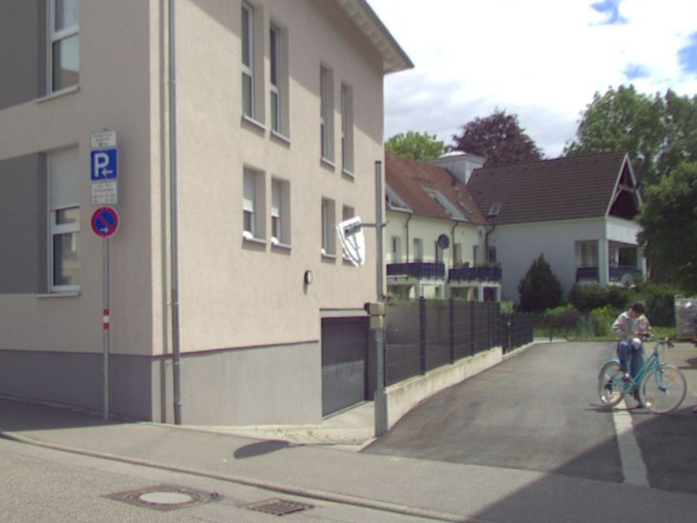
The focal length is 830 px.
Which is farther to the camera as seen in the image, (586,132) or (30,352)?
(586,132)

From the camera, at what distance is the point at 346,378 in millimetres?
20587

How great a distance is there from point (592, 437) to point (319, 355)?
9.12 metres

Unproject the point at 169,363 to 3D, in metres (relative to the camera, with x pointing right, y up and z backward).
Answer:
(-2.42, -1.34, -10.94)

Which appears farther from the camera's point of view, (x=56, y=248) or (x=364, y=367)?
(x=364, y=367)

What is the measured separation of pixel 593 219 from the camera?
175 ft

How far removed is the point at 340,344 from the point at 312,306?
344 cm

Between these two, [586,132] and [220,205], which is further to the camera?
[586,132]

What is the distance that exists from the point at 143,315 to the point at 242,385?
3.21 metres

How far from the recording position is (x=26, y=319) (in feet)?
39.9

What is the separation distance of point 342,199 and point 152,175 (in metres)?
9.05

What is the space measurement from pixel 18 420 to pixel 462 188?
172 ft

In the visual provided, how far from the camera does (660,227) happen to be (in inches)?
1838

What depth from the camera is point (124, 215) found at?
10.9 metres

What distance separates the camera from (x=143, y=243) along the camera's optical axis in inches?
421

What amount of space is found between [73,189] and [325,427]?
257 inches

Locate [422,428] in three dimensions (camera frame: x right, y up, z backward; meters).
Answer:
(0.81, -1.85, -9.62)

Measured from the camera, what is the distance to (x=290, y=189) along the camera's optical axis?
1595 centimetres

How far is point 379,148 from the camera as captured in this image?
2304 cm

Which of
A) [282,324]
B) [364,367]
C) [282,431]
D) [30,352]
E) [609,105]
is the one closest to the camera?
[30,352]

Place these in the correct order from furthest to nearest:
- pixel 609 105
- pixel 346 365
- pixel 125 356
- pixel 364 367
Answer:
pixel 609 105 → pixel 364 367 → pixel 346 365 → pixel 125 356

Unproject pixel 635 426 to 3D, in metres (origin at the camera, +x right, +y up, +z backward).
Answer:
(3.02, -1.73, -9.37)

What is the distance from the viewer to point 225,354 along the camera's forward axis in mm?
12777
